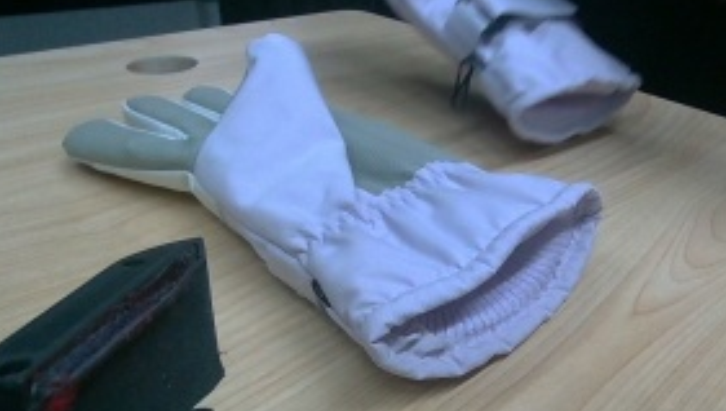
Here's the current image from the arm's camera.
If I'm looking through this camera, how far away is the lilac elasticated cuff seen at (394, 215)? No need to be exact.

~19 cm

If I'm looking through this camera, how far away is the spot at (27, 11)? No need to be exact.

~98 cm

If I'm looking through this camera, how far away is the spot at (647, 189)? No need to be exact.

~27 cm

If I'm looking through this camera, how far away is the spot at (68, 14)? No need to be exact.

~100 cm

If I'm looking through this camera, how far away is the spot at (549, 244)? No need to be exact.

~19 cm

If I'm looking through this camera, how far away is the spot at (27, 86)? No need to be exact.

~41 cm

